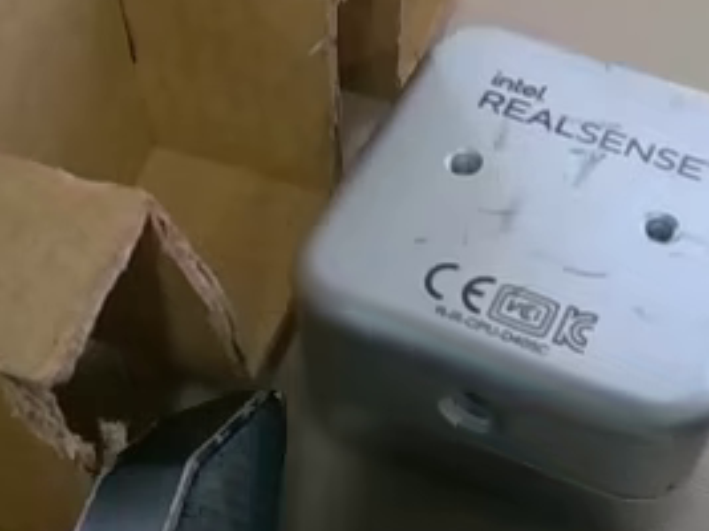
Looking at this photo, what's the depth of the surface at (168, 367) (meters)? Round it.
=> 0.10 m
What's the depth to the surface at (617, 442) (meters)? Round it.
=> 0.09 m
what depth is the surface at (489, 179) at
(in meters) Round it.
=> 0.10 m
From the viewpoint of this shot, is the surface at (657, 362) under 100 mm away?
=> yes
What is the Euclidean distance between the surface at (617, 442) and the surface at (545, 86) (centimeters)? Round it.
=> 4 cm
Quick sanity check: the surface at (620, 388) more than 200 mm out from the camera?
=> no
